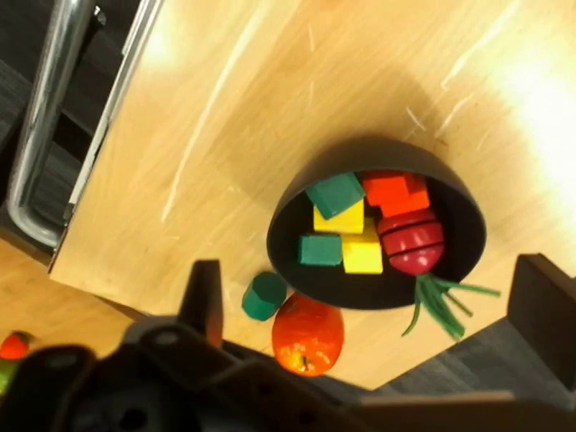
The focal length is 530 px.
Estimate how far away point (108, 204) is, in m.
0.49
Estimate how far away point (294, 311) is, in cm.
55.0
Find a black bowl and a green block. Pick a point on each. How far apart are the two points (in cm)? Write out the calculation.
Black bowl: at (369, 153), depth ≈ 39.0 cm
Green block: at (337, 192), depth ≈ 40.6 cm
Offset in the image plane ≈ 3.6 cm
Depth offset = 40.6 − 39.0 = 1.6 cm
Distance = √(offset in the image plane² + depth offset²) = √(3.6² + 1.6²) = 3.9 cm
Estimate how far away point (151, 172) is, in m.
0.45
